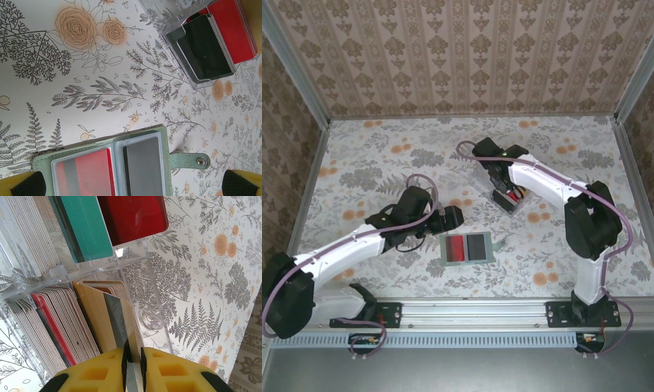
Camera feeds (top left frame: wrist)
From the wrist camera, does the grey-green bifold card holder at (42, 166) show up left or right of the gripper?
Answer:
left
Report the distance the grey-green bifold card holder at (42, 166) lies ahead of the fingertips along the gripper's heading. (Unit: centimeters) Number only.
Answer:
4.8
